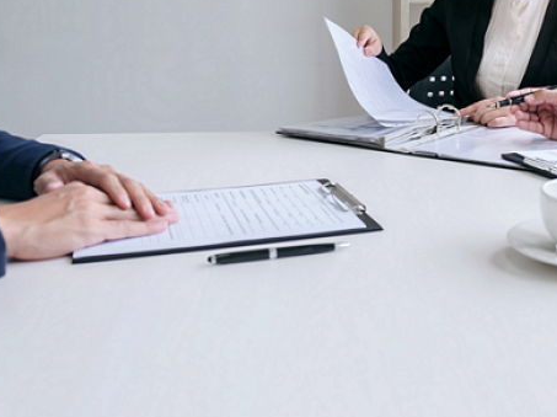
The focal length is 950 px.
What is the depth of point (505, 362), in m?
0.73
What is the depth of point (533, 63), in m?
1.85
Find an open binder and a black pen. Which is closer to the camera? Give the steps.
Open binder: pixel (429, 138), depth ≈ 140.0 cm
Black pen: pixel (274, 252), depth ≈ 90.2 cm
Comparison: 90.2 < 140.0
Answer: black pen
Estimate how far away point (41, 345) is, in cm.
75.8
